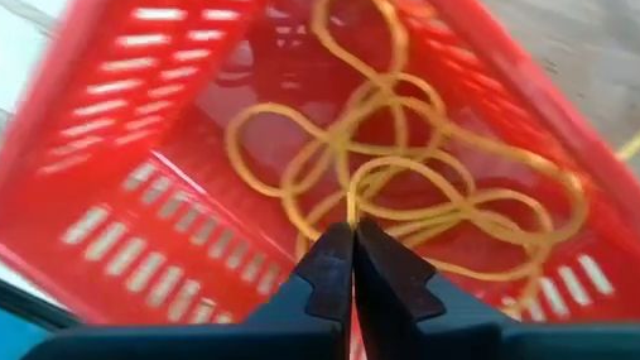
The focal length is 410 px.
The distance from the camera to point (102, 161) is 117 mm.
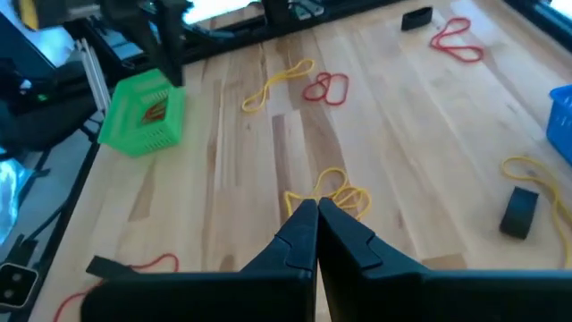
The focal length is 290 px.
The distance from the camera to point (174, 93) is 471 mm.
